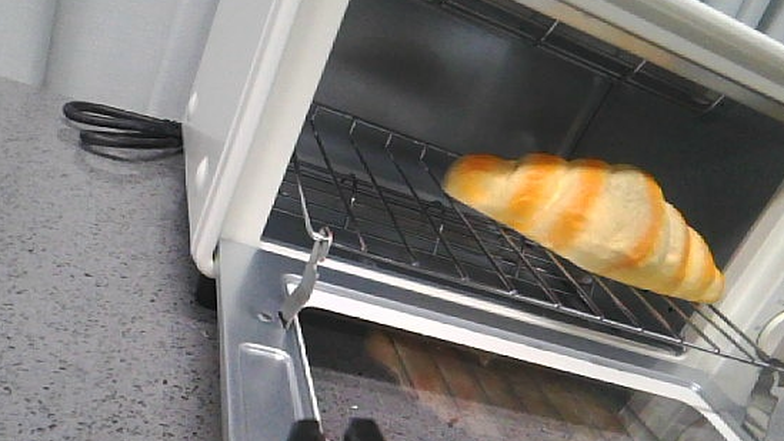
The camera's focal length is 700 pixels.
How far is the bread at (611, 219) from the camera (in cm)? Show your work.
Real size ≈ 13.7 cm
Edges: (451, 168), (709, 251)
Size in pixels = √((709 - 451)² + (251 - 168)²) = 271 px
Distance = focal length × real size / size in pixels = 700 × 13.7 / 271 = 35.4 cm
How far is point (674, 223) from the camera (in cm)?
34.9
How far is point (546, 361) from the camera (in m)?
0.333
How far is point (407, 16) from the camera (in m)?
0.519
